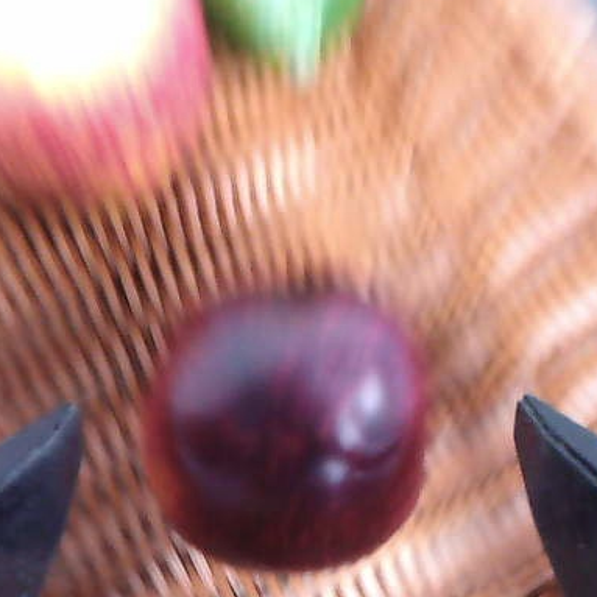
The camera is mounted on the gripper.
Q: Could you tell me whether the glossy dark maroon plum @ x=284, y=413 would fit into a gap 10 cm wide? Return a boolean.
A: True
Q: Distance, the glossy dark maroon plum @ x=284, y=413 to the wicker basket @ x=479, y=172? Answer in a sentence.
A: The actual distance between the glossy dark maroon plum @ x=284, y=413 and the wicker basket @ x=479, y=172 is close to 9.5 cm.
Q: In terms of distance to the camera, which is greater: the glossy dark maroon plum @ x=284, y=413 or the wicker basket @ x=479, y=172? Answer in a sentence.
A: Of the two, the glossy dark maroon plum @ x=284, y=413 and the wicker basket @ x=479, y=172, the farther is the wicker basket.
